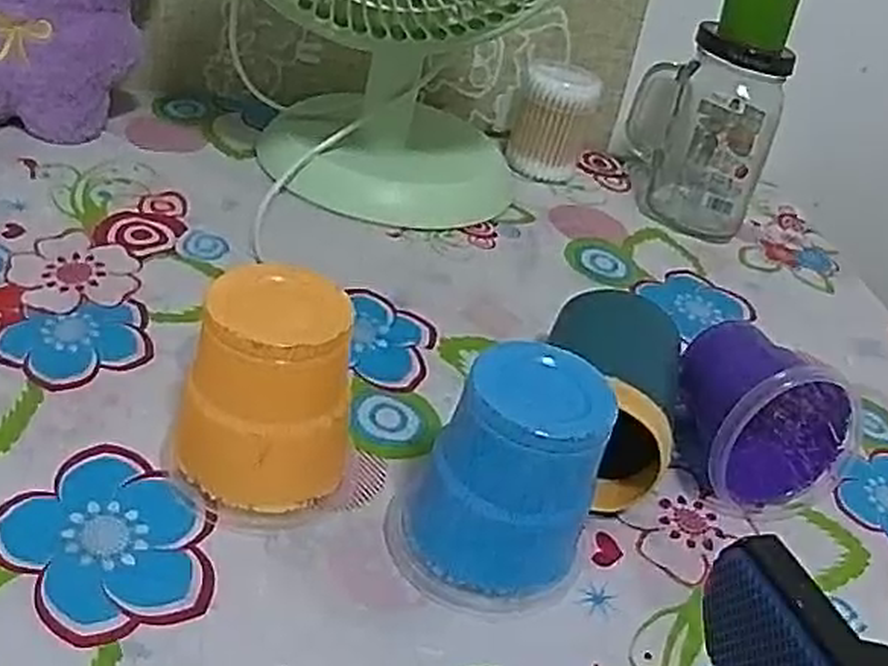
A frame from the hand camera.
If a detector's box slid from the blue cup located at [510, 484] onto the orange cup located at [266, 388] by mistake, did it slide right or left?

Left

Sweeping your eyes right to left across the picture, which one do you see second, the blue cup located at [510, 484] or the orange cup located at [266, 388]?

The orange cup

